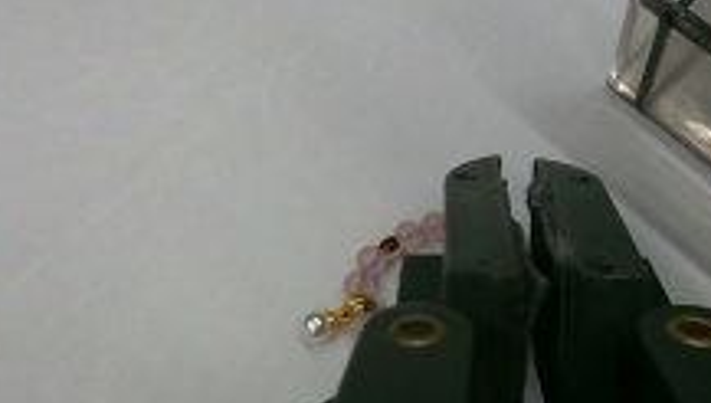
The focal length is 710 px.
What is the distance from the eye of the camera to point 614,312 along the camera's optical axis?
6.8 centimetres

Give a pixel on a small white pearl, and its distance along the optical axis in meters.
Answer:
(316, 326), 0.113 meters

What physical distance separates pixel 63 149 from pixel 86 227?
1.6cm

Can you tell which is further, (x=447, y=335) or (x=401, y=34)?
(x=401, y=34)

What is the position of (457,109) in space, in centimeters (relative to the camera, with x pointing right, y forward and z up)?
(1.8, 12.2, 1.6)

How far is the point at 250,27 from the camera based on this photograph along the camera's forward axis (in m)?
0.135

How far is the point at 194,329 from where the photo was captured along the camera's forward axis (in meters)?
0.117

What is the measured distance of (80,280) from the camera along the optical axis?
0.124 metres

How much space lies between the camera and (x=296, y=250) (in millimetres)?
118

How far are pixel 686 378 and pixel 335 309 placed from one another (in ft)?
0.213

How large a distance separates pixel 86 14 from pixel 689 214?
116mm

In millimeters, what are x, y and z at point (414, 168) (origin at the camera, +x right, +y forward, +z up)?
(10, 120, 6)

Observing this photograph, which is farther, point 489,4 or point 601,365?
point 489,4

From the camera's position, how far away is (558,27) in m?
0.124

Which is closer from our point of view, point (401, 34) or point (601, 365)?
point (601, 365)

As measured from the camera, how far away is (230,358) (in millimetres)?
114

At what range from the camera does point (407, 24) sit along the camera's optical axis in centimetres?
13.0
